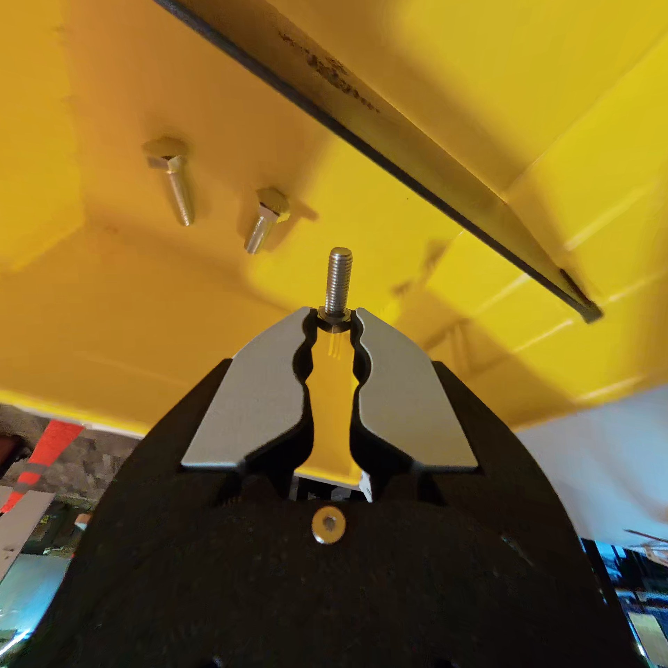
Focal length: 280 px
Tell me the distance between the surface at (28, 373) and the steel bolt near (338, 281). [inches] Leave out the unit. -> 5.3
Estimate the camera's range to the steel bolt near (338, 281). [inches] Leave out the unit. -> 4.6
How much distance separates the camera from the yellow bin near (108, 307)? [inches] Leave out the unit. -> 5.7
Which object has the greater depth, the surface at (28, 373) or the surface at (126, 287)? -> surface at (126, 287)
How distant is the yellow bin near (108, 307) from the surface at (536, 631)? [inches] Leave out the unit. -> 7.4
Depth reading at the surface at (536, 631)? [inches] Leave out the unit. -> 1.5
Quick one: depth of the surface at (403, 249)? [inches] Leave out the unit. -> 6.4
